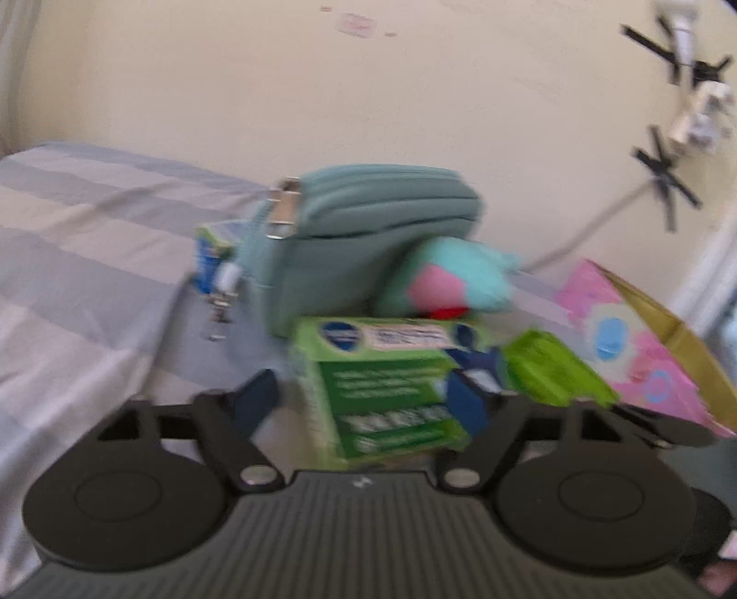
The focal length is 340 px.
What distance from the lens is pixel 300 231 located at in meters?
0.13

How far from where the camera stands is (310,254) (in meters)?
0.14

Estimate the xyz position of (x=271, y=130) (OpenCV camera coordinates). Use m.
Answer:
(-0.102, -0.190, 0.338)

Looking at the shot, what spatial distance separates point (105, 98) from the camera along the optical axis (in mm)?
282

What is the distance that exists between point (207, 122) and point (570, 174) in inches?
17.60

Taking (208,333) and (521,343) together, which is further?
(521,343)

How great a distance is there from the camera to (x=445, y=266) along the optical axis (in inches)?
7.58

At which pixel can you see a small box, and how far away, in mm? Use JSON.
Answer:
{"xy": [210, 251], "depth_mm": 171}

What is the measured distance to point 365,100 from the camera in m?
0.32

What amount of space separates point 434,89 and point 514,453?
360mm

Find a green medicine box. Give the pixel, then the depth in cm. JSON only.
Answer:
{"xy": [387, 392], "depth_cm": 14.7}

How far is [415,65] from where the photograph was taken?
296 mm

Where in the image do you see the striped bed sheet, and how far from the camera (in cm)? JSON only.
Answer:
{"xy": [83, 257], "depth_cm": 18.2}

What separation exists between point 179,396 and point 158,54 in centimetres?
38.1

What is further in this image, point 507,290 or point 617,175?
point 617,175

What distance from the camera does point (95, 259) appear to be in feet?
0.61

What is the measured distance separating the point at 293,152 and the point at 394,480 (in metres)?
0.37

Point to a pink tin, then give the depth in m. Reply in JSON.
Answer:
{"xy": [635, 349], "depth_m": 0.241}

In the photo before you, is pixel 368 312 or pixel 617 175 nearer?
pixel 368 312

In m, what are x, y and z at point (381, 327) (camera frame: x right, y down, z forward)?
(0.009, 0.013, 0.169)

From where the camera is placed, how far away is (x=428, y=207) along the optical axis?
0.609 feet
